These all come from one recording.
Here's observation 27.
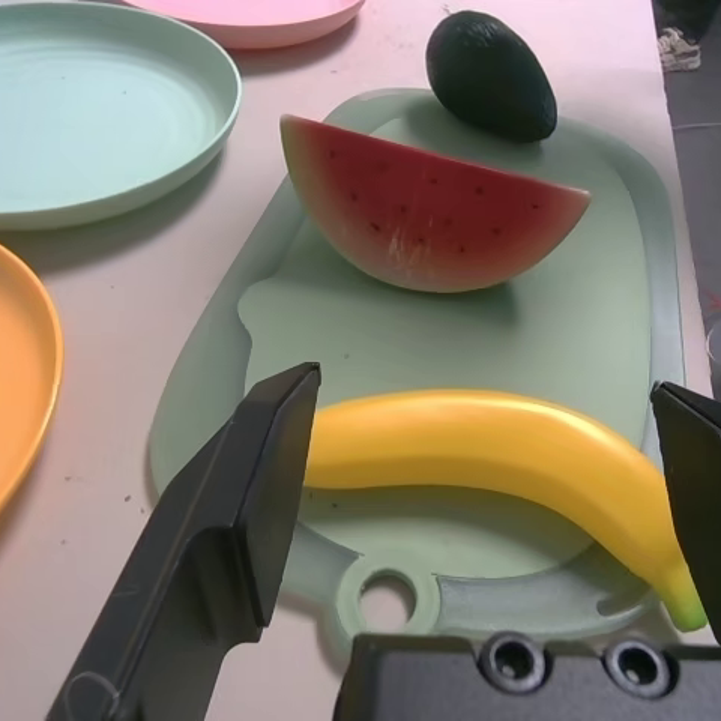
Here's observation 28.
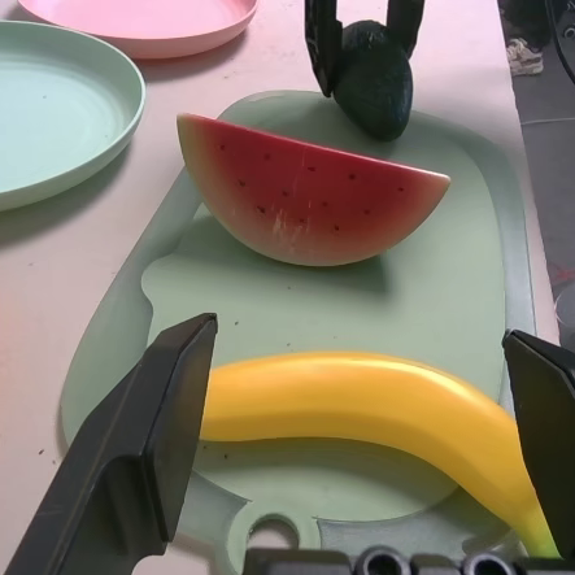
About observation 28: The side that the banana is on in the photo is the right.
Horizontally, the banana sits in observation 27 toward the right.
